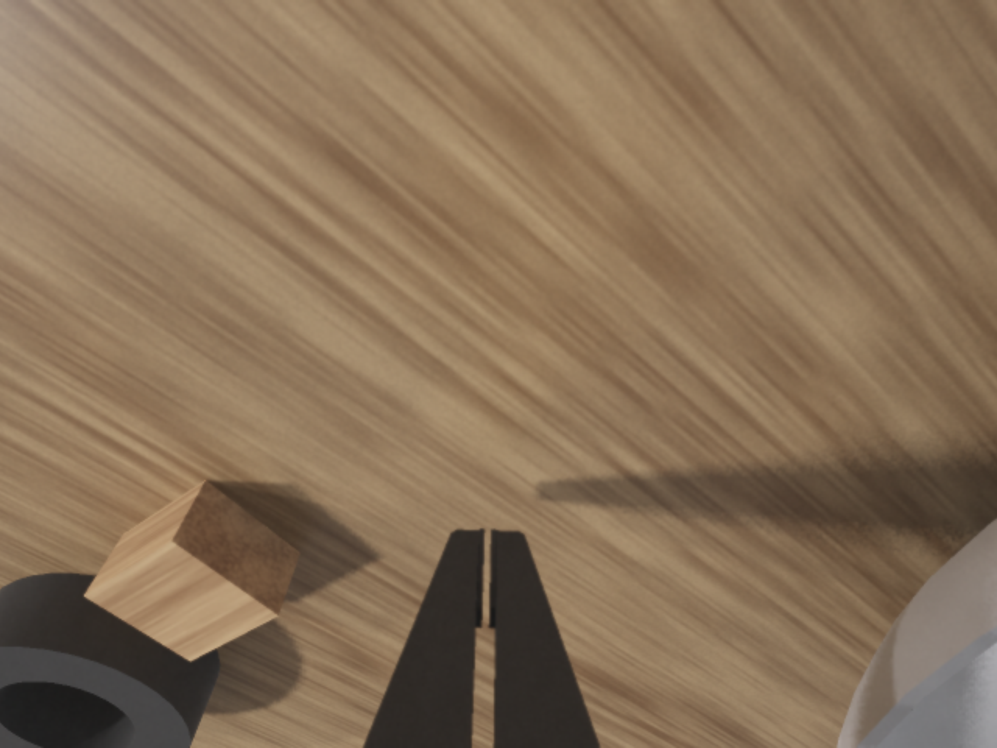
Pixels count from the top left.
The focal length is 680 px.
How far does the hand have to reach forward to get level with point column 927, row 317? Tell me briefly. About 10 mm, forward only.
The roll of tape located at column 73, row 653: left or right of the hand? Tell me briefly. Easy: left.
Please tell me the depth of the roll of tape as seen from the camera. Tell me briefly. It's roughly 142 mm from the lens.
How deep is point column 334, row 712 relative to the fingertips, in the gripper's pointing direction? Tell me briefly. Point column 334, row 712: 17 mm.
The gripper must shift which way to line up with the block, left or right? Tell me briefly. Left, that's it.
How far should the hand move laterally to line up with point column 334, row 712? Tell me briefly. I'd say 43 mm left.
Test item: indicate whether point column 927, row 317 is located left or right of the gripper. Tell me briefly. I'm going with right.
